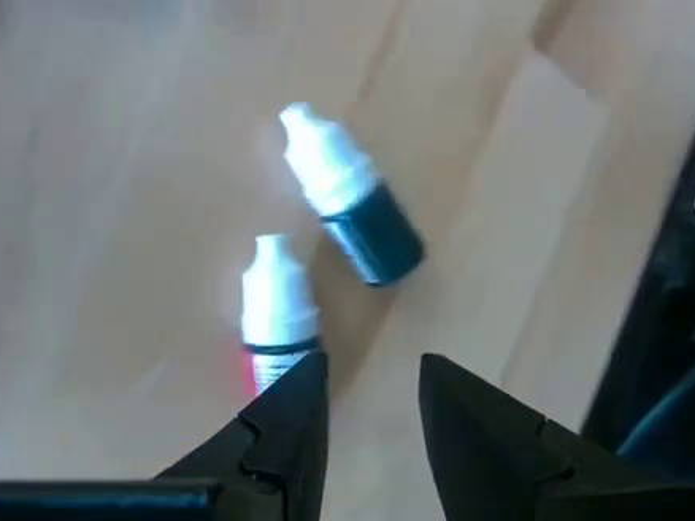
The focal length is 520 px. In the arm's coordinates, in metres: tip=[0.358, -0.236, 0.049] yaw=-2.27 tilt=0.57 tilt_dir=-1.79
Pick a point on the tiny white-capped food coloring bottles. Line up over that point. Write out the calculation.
Tiny white-capped food coloring bottles: pixel (278, 308)
Spot straight below the gripper: (307, 348)
Error right in the picture ~ -0.015 m
Error up in the picture ~ 0.015 m
Picture right, in the arm's axes = (cos(yaw), sin(yaw)) = (cos(-2.27), sin(-2.27)) = (-0.644, -0.765)
Picture up, in the arm's axes = (-sin(yaw), cos(yaw)) = (0.765, -0.644)
Move = error right * picture right + error up * picture up = -0.015 * (-0.644, -0.765) + 0.015 * (0.765, -0.644) = (0.021, 0.002) m
New position = tip + move = (0.358, -0.236) + (0.021, 0.002) = (0.379, -0.234) m
Distance to move = sqrt(0.021**2 + 0.002**2) = 0.021 m
Lined up before the move (within 0.02 m)? 0.021 >= 0.02, so no
